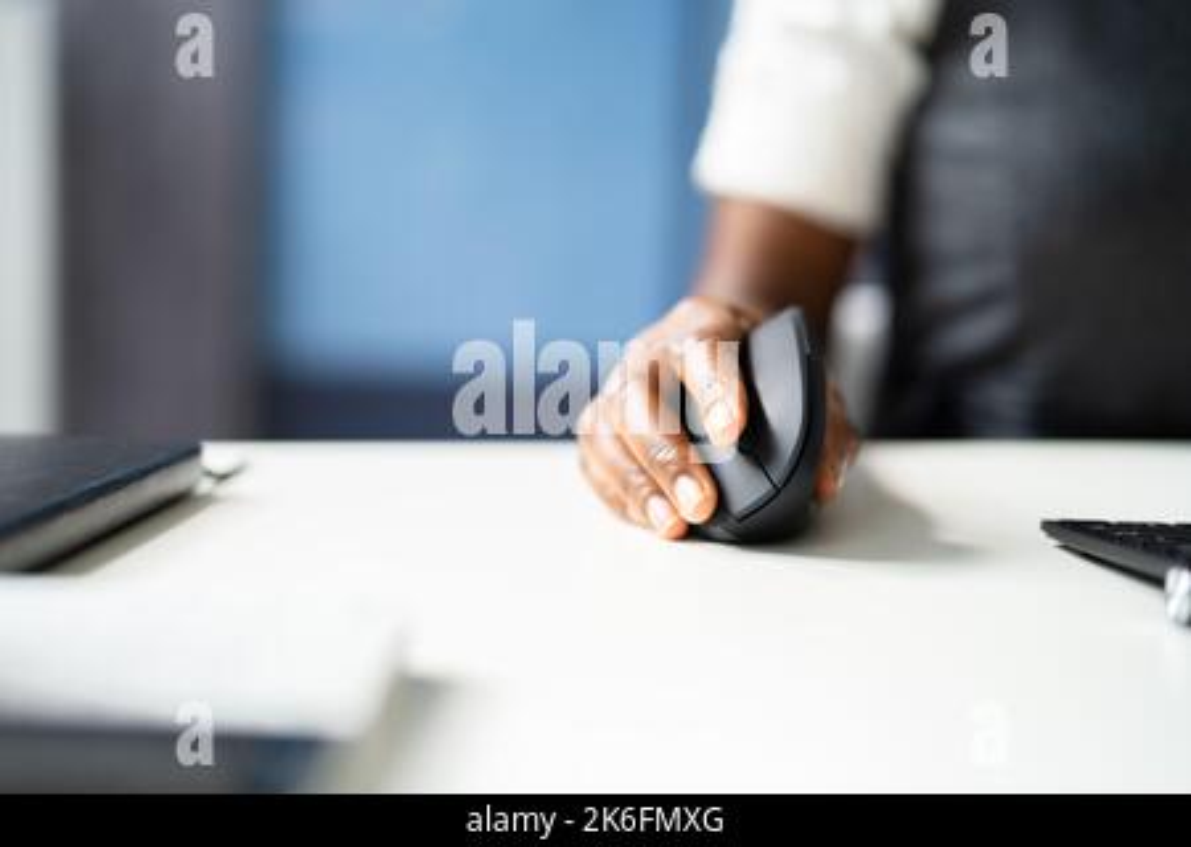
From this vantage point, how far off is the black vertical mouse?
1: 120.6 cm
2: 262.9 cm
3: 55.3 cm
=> 3
